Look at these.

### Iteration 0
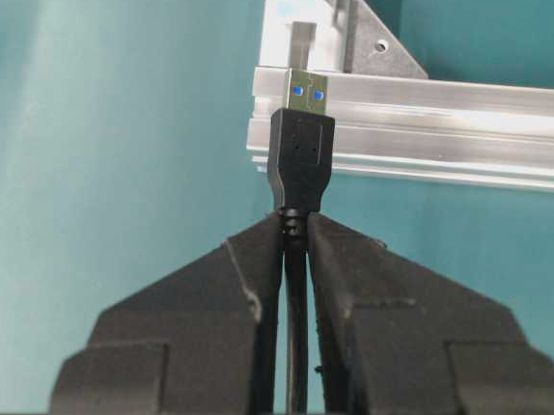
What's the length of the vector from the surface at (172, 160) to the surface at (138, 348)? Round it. about 7 inches

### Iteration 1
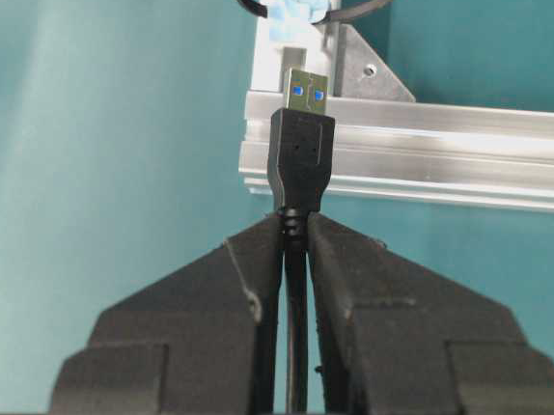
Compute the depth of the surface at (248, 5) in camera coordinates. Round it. about 9 inches
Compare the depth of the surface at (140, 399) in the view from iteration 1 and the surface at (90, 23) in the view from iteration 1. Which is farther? the surface at (90, 23) in the view from iteration 1
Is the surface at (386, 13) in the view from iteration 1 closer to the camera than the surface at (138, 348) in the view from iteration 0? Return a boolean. false
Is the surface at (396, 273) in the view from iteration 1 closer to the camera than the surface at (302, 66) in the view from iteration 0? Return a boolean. true
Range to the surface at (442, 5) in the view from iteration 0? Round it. about 10 inches
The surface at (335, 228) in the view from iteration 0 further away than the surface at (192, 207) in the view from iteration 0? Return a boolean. false
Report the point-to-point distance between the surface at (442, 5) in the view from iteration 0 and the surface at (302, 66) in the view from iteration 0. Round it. about 3 inches
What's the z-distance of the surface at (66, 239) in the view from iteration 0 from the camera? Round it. about 10 inches
